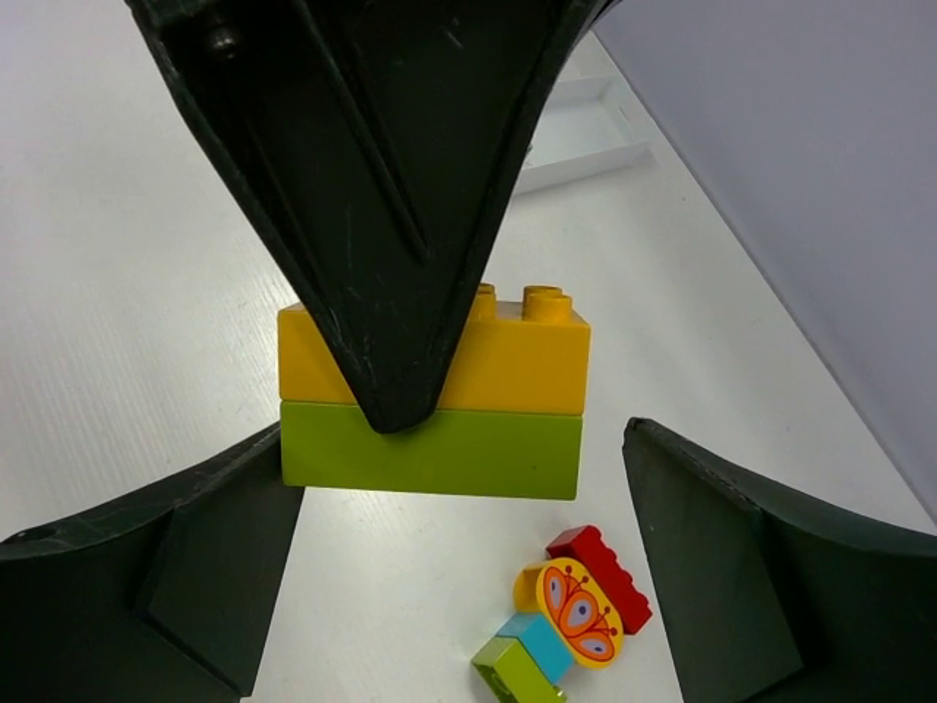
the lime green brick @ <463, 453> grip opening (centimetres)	1.6
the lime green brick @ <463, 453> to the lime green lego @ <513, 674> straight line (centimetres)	22.9
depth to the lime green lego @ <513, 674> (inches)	11.6
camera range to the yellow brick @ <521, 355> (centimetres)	11.6
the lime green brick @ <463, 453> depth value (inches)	4.7
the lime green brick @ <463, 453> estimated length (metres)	0.063
